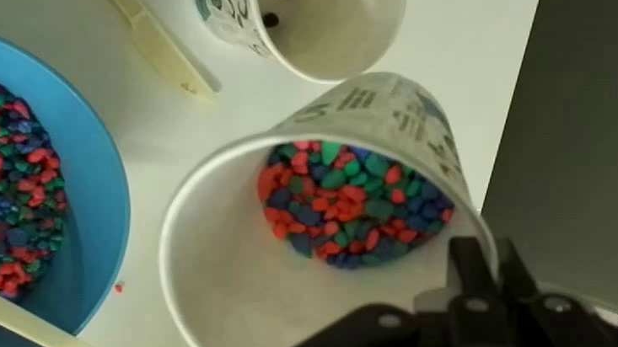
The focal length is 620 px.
Q: Where along the depth axis is the bowl located at <94, 195>, counting from the camera (centimetres)?
A: 33.1cm
Q: Depth check: which is nearer the camera, the point at <153, 271> or the point at <73, 343>?
A: The point at <73, 343>
Q: How far away from the viewer does the point at <233, 45> sit (centimetres)?
A: 40.2cm
